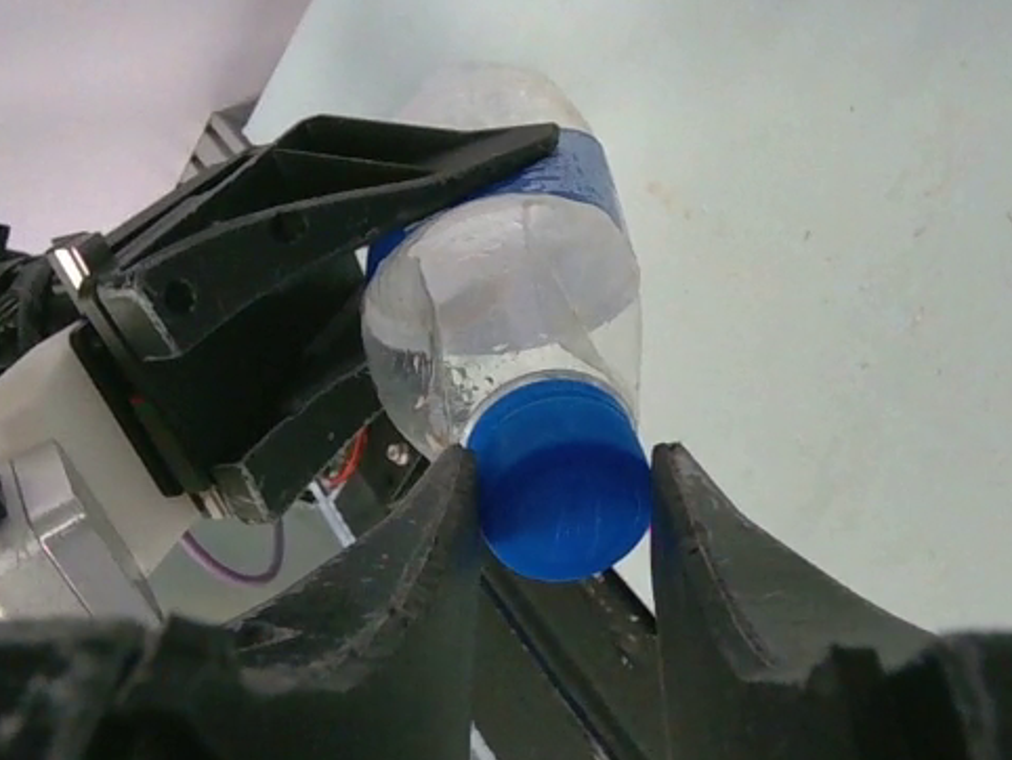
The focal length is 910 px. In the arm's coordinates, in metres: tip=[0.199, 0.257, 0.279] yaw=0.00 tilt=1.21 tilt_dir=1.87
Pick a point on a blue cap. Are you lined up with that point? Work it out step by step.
Blue cap: at (555, 441)
Where the gripper would land, going straight down: (992, 510)
Offset right in the picture ≈ 0.009 m (measured parallel to the ground, though from here the point appears left of the landing spot)
Offset up in the picture ≈ 0.001 m
Picture right, in the arm's axes = (cos(yaw), sin(yaw)) = (cos(0.00), sin(0.00)) = (1.000, 0.000)
Picture up, in the arm's axes = (-sin(yaw), cos(yaw)) = (0.000, 1.000)
Move = offset right × picture right + offset up × picture up = 0.009 × (1.000, 0.000) + 0.001 × (0.000, 1.000) = (0.009, 0.001) m
New position = tip + move = (0.199, 0.257) + (0.009, 0.001) = (0.208, 0.258) m
Length of the move = √(0.009² + 0.001²) = 0.009 m
Lined up (within 0.02 m)? 0.009 < 0.02, so yes
